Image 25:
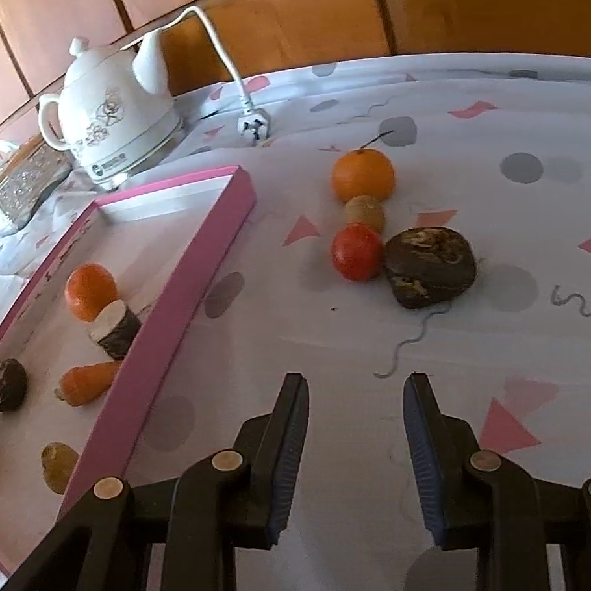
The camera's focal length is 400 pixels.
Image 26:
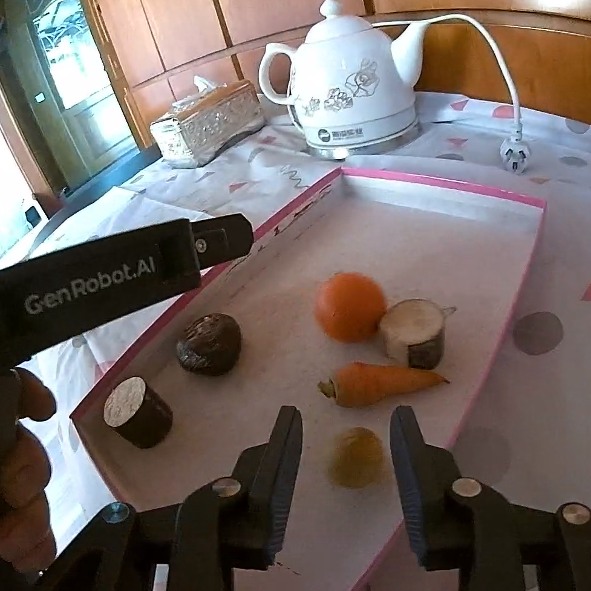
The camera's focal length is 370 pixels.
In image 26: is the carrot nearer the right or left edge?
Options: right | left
right
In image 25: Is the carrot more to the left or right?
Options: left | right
left
